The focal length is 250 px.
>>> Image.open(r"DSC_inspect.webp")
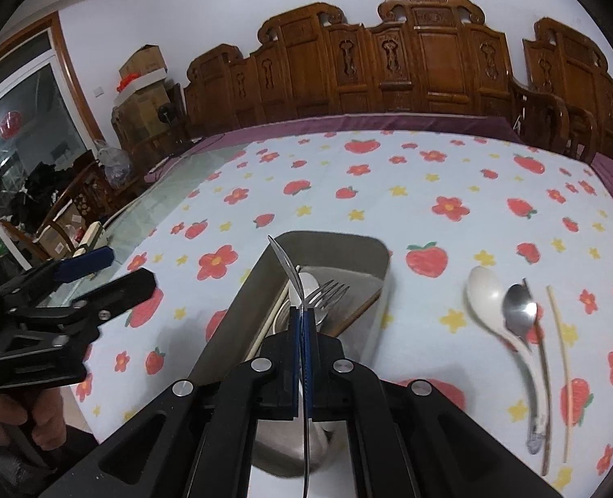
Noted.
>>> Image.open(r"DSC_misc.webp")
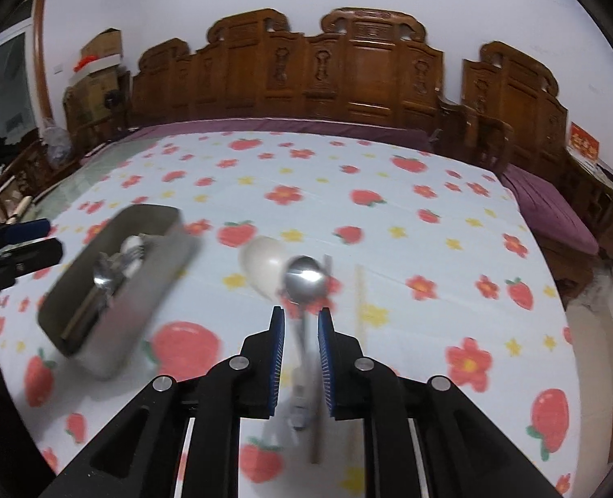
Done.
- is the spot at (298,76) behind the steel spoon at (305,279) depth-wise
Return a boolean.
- true
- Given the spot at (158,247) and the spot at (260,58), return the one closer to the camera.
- the spot at (158,247)
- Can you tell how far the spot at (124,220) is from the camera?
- 27.7 centimetres
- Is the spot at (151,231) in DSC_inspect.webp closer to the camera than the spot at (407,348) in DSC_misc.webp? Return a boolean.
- false
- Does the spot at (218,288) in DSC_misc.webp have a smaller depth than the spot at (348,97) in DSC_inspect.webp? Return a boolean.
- true
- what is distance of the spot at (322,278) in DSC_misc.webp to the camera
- 24.1 centimetres
